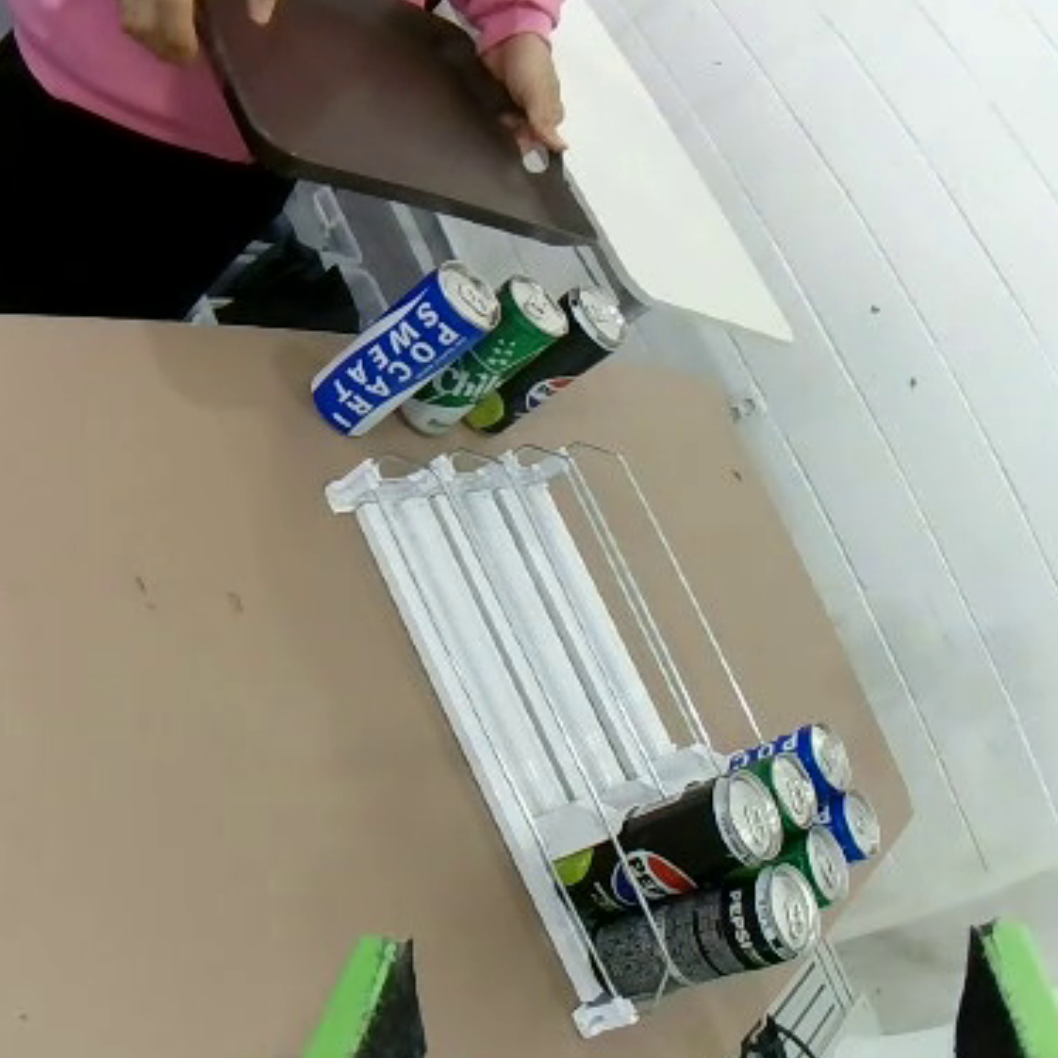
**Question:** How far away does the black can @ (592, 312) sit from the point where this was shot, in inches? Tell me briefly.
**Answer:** From the lens, the black can @ (592, 312) is about 28.0 in away.

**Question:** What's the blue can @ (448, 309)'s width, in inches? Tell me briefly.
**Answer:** For the blue can @ (448, 309), the width is 2.0 in.

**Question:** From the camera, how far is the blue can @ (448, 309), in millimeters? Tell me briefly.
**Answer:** The blue can @ (448, 309) is at a depth of 599 mm.

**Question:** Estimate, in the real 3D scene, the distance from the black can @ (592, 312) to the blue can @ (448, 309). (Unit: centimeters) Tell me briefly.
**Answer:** The black can @ (592, 312) and the blue can @ (448, 309) sit about 15.0 cm from each other.

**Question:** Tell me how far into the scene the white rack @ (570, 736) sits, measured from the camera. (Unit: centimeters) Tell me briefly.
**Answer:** Seen from the camera, the white rack @ (570, 736) lies at a depth of 70.0 cm.

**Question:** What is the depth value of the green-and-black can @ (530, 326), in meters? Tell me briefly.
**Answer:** The green-and-black can @ (530, 326) lies at roughly 0.651 m from the camera.

